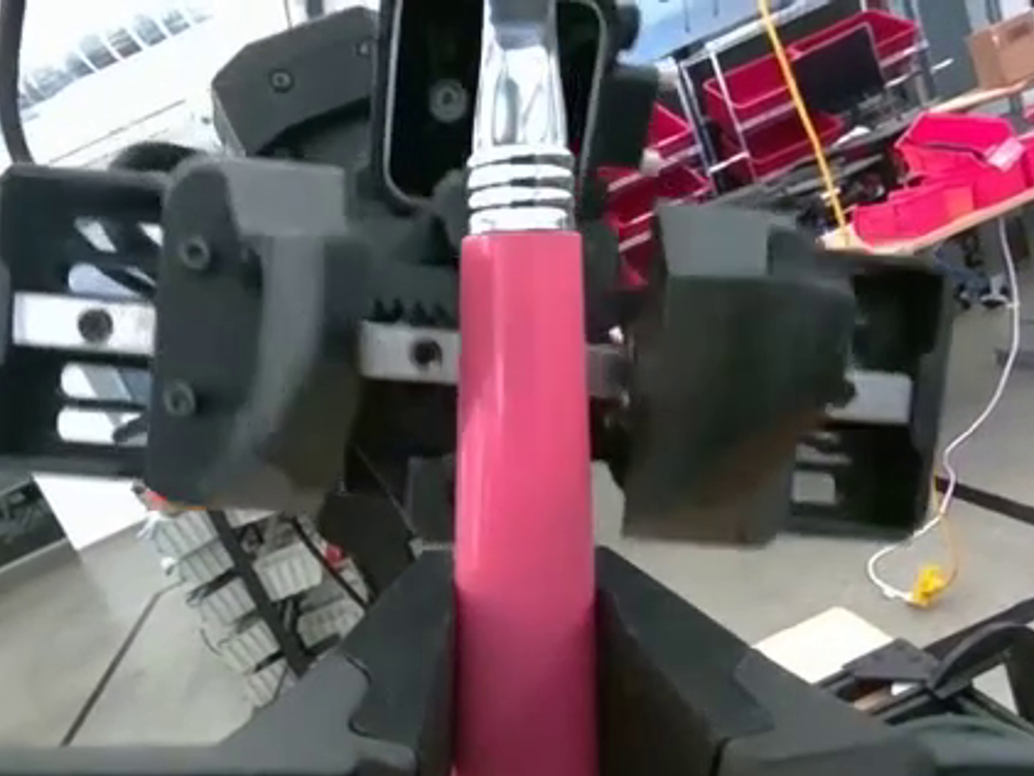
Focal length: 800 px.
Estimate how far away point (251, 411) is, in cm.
14.2
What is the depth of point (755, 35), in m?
4.717
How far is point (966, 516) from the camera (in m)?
2.402
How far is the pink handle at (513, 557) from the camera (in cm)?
8.9
